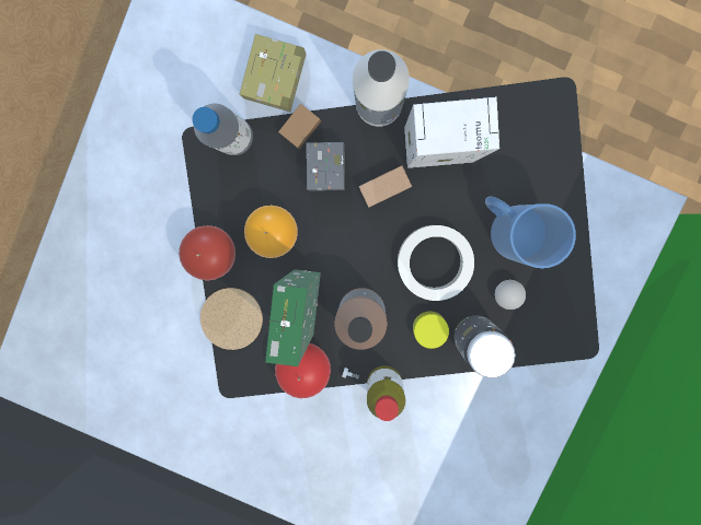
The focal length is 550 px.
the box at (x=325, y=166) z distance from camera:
76.7cm
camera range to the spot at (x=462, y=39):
146.3cm
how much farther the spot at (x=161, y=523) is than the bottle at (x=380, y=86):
17.4cm
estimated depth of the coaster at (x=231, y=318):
82.4cm
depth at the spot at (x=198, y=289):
82.7cm
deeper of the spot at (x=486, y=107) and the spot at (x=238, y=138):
The spot at (x=238, y=138)
